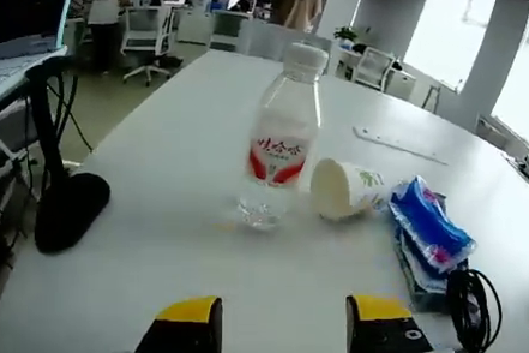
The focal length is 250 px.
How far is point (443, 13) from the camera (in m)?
2.858
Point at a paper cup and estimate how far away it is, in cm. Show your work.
Pixel: (348, 190)
Opposite edges: (343, 219), (354, 164)
Size in pixels = √((354 - 343)² + (219 - 164)²) = 56 px
True size ≈ 6.1 cm
Distance from the camera = focal length · true size / size in pixels = 250 · 6.1 / 56 = 27.2 cm
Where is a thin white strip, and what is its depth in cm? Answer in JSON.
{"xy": [400, 148], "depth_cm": 54.8}
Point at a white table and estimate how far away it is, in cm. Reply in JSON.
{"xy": [180, 262], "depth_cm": 19.9}
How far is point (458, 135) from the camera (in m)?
0.965
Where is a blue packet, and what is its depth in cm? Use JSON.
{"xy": [430, 223], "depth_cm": 28.5}
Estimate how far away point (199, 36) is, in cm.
412.9
